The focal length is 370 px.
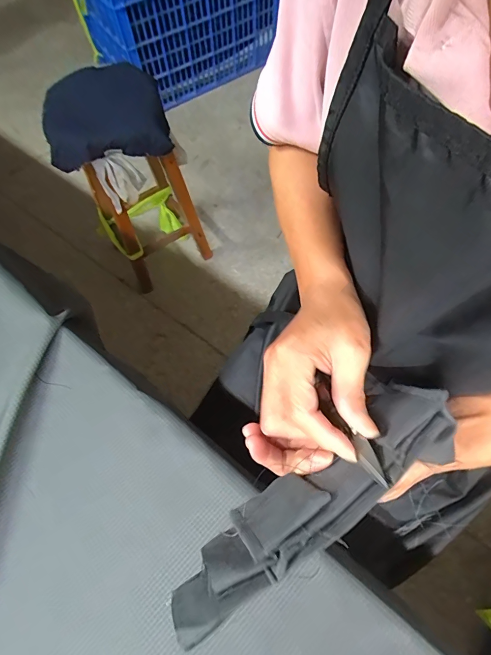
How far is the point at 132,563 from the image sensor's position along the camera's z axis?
1.000ft

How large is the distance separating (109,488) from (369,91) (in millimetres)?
349

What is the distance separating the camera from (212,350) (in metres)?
1.324

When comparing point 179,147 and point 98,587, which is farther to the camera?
point 179,147

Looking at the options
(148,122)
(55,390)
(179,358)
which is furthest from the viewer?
(179,358)

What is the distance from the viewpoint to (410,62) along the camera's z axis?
160 millimetres

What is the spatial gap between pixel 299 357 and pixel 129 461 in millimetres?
210

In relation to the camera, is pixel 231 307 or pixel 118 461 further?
pixel 231 307

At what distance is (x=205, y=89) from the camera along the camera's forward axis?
171.1 centimetres

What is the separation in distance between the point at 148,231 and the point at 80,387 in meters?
1.113

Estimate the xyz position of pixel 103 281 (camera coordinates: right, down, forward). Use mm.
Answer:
(-558, -179, 1437)

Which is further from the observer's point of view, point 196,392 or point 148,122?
point 196,392

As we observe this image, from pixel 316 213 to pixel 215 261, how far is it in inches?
43.70

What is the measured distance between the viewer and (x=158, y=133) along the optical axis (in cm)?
84.6

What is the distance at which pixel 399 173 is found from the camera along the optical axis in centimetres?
16.9

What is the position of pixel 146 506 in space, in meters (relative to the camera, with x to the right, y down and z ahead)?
(-0.088, 0.158, 0.321)

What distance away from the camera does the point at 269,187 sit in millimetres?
1612

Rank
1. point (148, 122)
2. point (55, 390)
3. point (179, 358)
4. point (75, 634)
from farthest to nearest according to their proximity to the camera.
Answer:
point (179, 358) → point (148, 122) → point (55, 390) → point (75, 634)

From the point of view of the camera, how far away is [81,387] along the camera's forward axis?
0.376m

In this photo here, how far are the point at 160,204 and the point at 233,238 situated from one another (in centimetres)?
30.7

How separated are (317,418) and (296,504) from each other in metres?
0.050

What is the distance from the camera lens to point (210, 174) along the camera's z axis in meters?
1.530

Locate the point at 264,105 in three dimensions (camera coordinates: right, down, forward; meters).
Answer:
(0.016, -0.193, 0.320)
